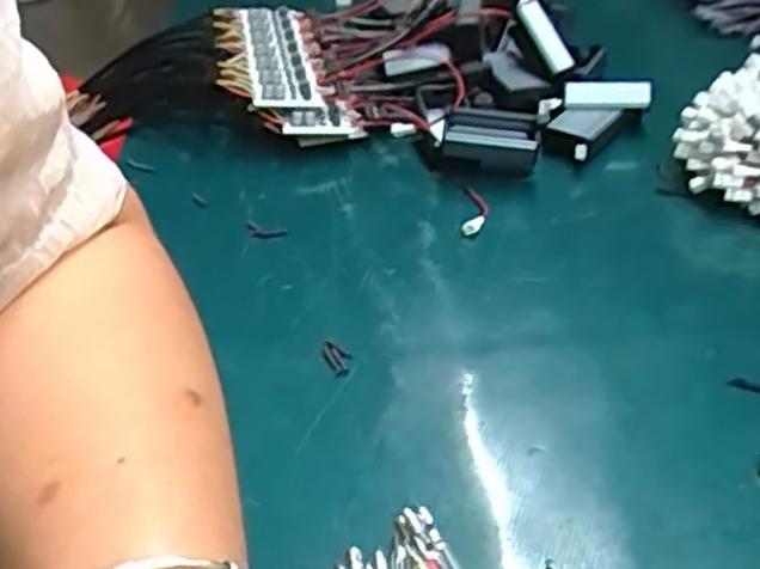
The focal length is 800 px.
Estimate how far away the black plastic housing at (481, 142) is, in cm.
44.1
